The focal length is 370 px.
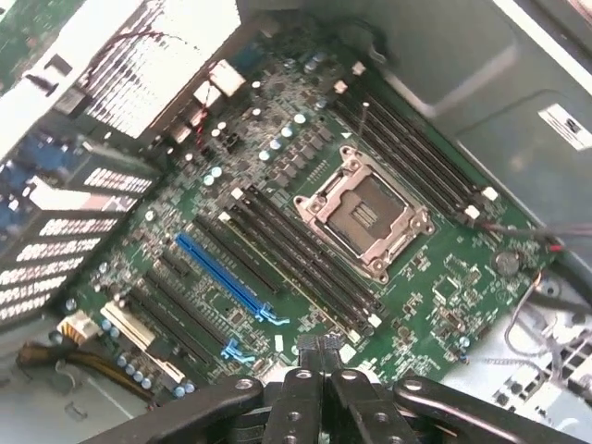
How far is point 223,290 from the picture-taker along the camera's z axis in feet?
0.994

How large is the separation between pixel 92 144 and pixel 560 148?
27.0cm

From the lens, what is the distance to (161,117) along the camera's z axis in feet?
0.874

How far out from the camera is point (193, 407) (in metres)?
0.089

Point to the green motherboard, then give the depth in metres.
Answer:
(278, 177), 0.293 metres

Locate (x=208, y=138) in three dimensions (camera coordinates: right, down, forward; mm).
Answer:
(-71, -73, 299)

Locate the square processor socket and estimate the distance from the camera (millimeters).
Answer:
[365,213], 300 millimeters

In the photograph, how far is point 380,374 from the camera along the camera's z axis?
0.998 ft

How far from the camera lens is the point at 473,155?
0.960 ft

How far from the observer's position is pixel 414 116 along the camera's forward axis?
0.982 ft

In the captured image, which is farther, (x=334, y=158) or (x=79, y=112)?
(x=334, y=158)

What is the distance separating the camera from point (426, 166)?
300 millimetres

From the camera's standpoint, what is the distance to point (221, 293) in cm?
30.3

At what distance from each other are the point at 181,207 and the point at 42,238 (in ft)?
0.350

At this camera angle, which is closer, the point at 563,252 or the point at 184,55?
the point at 184,55

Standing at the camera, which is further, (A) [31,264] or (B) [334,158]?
(B) [334,158]

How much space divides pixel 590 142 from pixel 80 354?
363 millimetres

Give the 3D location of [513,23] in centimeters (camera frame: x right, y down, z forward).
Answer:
(9.4, -8.8, 15.6)

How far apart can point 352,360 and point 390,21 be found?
10.09 inches
